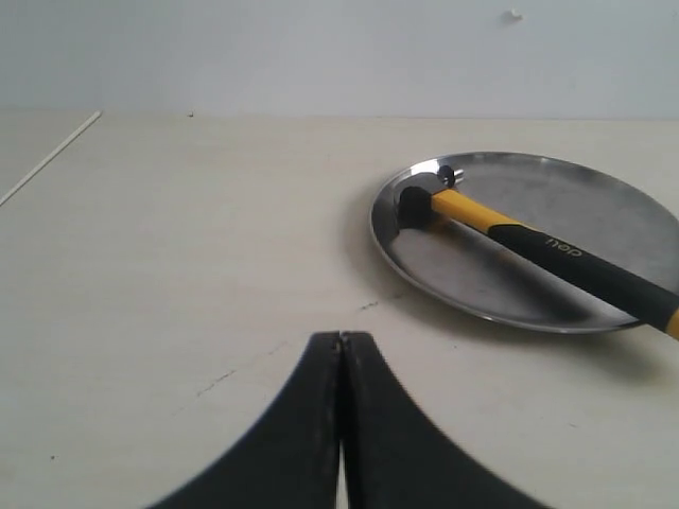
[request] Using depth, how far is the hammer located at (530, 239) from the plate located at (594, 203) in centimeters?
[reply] 14.6
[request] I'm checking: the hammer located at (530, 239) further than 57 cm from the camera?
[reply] no
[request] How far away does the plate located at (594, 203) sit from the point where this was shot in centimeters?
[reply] 48.2
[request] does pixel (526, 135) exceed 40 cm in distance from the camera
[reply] yes
